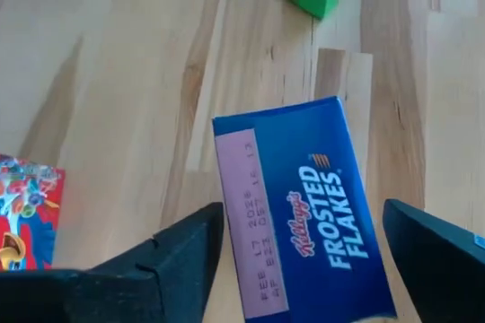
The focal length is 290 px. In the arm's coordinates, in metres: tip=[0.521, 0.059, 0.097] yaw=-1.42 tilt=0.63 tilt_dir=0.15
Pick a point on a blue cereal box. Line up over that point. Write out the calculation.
Blue cereal box: at (300, 228)
Spot straight below the gripper: (307, 211)
Error right in the picture ~ -0.004 m
Error up in the picture ~ -0.007 m
Picture right, in the arm's axes = (cos(yaw), sin(yaw)) = (cos(-1.42), sin(-1.42)) = (0.150, -0.989)
Picture up, in the arm's axes = (-sin(yaw), cos(yaw)) = (0.989, 0.150)
Move = error right * picture right + error up * picture up = -0.004 * (0.150, -0.989) + (-0.007) * (0.989, 0.150) = (-0.008, 0.003) m
Target = tip + move = (0.521, 0.059) + (-0.008, 0.003) = (0.513, 0.062) m
Length of the move = sqrt((-0.008)**2 + 0.003**2) = 0.009 m
Already lined up (within 0.02 m)? 0.009 < 0.02, so yes
